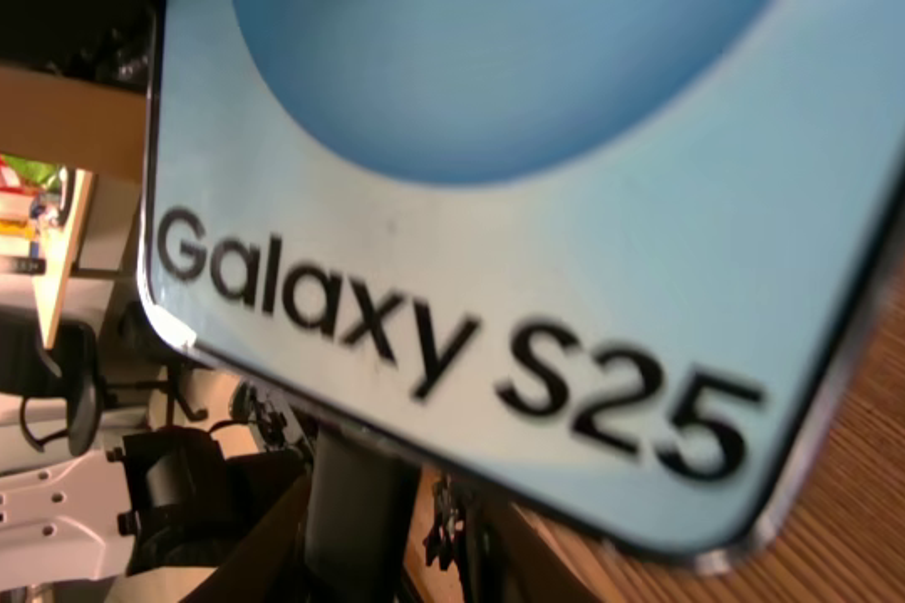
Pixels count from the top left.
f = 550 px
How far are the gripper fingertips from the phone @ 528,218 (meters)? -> About 0.07 m straight-line.
